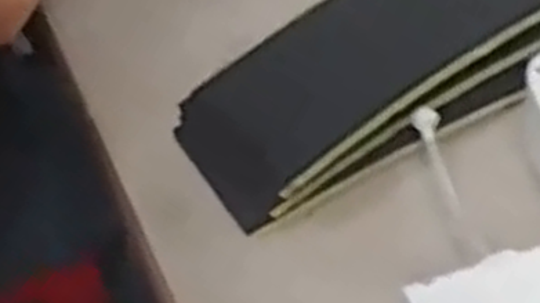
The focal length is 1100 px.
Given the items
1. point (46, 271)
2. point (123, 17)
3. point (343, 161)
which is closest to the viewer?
point (343, 161)

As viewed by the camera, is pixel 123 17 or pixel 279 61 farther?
pixel 123 17

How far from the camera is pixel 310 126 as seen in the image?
0.635m

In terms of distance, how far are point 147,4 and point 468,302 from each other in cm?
35.8

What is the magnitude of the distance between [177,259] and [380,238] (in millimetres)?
117

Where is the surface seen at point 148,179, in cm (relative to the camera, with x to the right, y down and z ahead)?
(-7.0, 1.6, 63.5)

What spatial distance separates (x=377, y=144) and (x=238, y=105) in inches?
3.32

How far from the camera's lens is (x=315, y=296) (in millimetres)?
606

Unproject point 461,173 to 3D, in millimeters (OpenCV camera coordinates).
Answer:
(112, 13, 641)

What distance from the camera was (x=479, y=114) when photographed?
64.8cm

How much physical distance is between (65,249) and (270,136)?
38.9 cm

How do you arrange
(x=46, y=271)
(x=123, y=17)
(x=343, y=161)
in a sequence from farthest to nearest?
(x=46, y=271) > (x=123, y=17) > (x=343, y=161)

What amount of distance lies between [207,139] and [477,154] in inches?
6.23

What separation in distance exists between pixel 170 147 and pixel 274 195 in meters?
0.085

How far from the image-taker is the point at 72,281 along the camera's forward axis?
101.8cm

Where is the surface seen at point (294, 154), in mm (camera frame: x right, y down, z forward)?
(14, 2, 627)

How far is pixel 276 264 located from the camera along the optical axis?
612 mm

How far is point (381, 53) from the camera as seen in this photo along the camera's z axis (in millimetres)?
687

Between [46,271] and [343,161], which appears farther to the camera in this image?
[46,271]

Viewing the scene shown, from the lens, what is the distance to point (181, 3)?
775 mm

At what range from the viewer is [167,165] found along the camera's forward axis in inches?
25.68

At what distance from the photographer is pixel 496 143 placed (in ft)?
2.117
